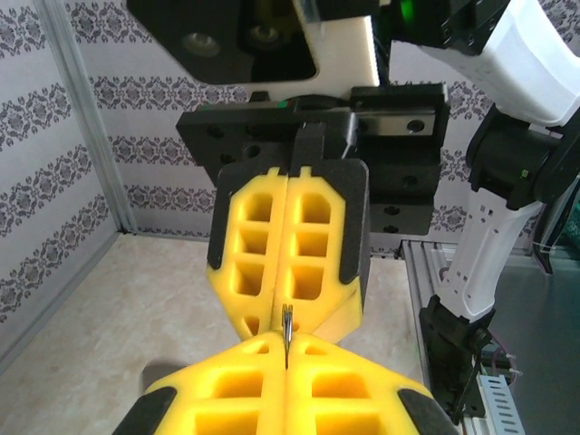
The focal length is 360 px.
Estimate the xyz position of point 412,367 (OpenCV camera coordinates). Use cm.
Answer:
(21.6, 24.6, 59.3)

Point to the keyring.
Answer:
[286, 328]

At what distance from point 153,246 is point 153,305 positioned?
198 millimetres

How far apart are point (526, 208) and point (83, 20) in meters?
0.819

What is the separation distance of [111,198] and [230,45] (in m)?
0.920

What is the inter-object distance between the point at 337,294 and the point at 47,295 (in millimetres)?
833

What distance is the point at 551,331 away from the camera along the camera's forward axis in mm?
641

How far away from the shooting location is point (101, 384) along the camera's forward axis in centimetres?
58.3

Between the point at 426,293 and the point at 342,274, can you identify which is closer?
the point at 342,274

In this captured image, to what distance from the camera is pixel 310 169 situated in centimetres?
11.9

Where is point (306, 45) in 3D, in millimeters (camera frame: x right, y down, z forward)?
(6, -49, 100)

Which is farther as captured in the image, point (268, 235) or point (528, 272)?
point (528, 272)

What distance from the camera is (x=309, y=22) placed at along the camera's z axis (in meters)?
0.092

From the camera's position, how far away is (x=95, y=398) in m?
0.564

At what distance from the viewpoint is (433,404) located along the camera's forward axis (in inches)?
2.36

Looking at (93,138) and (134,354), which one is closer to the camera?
(134,354)

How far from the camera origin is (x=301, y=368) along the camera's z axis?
0.072m

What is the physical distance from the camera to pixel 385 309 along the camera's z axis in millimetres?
695
